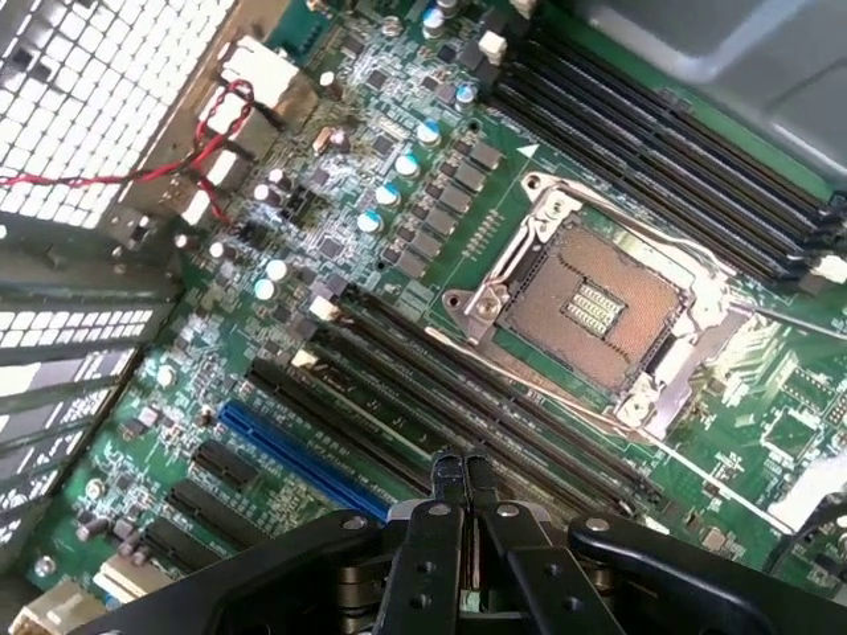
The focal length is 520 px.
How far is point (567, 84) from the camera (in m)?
0.198
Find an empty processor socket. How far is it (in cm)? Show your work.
Position in the image: (589, 303)
Endpoints: (532, 268), (656, 349)
Apparent size = sqrt((656 - 532)**2 + (349 - 268)**2) = 148 px
True size ~ 5.7 cm
Distance = focal length * true size / apparent size = 520 * 5.7 / 148 = 20.0 cm
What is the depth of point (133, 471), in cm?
22.0
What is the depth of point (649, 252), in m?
0.203
